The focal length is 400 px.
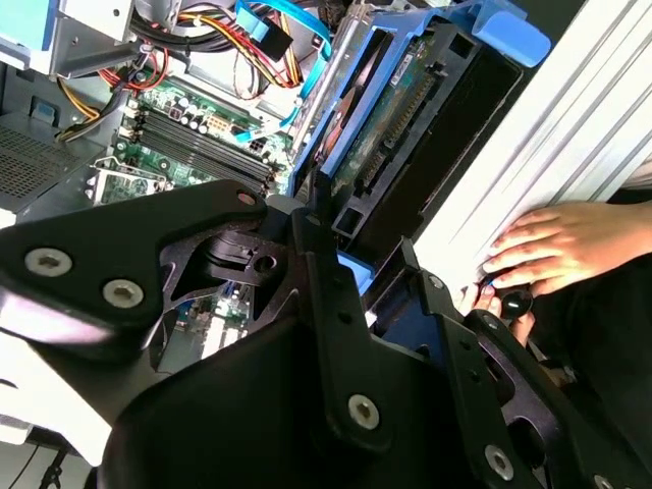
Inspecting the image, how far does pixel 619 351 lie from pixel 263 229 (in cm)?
71.8

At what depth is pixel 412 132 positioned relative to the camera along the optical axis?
13.4 cm

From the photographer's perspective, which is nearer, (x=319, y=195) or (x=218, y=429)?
(x=218, y=429)

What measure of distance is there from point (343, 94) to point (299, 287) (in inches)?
5.17

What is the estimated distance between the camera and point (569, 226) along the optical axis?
17.59 inches

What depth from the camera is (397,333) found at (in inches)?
4.74

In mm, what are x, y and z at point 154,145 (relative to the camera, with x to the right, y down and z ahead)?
(-167, -96, 394)

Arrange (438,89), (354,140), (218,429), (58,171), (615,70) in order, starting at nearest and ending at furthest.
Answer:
(218,429), (438,89), (354,140), (58,171), (615,70)

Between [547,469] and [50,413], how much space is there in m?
0.10

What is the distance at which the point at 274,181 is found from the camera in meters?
0.42

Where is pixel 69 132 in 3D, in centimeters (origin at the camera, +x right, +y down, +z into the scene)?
(-24.0, -10.3, 37.6)

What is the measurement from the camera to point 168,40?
30.8 cm

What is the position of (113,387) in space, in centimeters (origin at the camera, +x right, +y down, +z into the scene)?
(-3.4, 2.3, 6.4)

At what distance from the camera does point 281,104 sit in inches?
15.54

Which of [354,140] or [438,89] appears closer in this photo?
[438,89]

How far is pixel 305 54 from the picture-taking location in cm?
37.0

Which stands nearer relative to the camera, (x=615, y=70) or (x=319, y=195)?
(x=319, y=195)

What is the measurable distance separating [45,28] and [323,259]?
0.725ft

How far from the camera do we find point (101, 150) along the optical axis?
0.40 metres

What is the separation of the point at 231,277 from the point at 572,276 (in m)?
0.46

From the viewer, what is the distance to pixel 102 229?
0.08 meters

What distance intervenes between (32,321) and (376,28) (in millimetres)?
171

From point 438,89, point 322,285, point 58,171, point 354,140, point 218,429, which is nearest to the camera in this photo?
point 218,429
